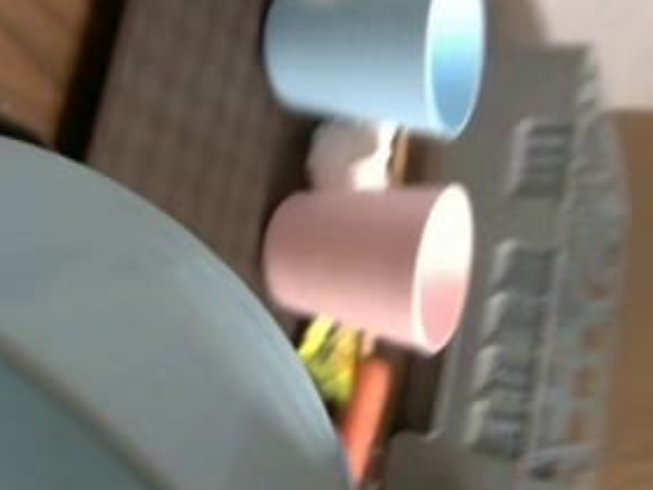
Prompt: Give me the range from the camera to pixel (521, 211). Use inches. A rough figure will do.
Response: 22 inches

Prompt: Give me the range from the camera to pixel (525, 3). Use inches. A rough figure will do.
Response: 31 inches

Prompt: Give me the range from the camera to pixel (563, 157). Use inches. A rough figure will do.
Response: 22 inches

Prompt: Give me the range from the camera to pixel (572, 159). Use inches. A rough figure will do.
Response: 22 inches

